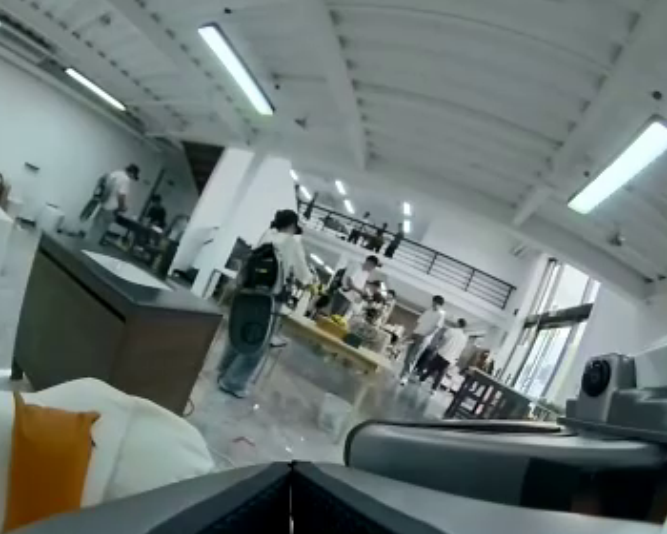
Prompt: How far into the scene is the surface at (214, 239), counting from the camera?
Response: 12.9 ft.

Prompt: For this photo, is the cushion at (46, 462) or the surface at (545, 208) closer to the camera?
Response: The cushion at (46, 462) is in front.

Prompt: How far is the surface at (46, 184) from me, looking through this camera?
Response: Estimated at 11.2 ft.

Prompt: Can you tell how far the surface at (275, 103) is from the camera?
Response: 11.0 ft.

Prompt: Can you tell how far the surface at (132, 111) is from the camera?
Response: 13.5 ft.

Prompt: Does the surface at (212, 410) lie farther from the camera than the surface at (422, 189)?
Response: No

